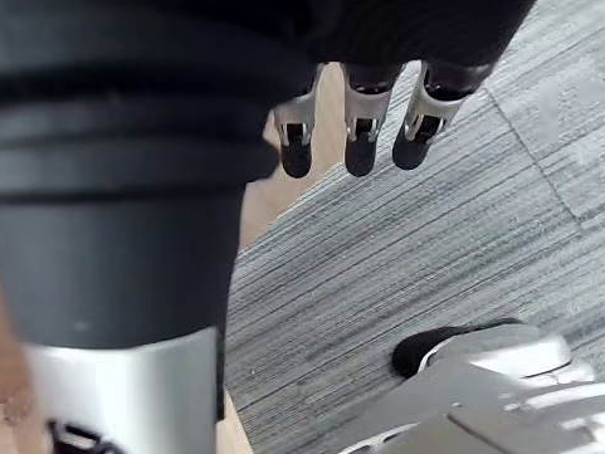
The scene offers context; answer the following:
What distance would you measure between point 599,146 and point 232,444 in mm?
713

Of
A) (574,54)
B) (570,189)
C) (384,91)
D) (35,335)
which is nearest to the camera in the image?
(35,335)

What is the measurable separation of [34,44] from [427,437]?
11.5cm

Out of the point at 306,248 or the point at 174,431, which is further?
the point at 306,248

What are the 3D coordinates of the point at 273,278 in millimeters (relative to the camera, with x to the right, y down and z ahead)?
(-50, 89, 648)

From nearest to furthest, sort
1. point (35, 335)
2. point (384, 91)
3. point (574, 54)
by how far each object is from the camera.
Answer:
point (35, 335) → point (384, 91) → point (574, 54)

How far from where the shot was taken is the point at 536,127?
1.924 feet

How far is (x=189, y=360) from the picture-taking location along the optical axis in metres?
0.05

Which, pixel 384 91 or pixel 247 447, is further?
pixel 247 447

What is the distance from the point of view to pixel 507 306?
0.54 m

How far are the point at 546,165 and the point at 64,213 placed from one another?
0.66 meters

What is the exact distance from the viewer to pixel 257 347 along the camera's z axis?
62.8cm

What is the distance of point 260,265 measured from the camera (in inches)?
25.96

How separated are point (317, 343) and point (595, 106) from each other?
21.74 inches

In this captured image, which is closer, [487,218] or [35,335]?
[35,335]

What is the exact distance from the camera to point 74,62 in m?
0.04

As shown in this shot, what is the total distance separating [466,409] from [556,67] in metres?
0.67

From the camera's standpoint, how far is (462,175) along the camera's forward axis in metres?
0.60

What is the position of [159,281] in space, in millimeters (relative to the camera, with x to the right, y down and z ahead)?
(-19, 7, 49)

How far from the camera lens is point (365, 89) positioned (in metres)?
0.15

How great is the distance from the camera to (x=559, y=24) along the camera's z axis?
2.013 ft

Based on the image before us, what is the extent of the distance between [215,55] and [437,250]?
23.01 inches

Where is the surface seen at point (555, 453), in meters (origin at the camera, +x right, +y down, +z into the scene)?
(0.059, 0.052, 0.083)
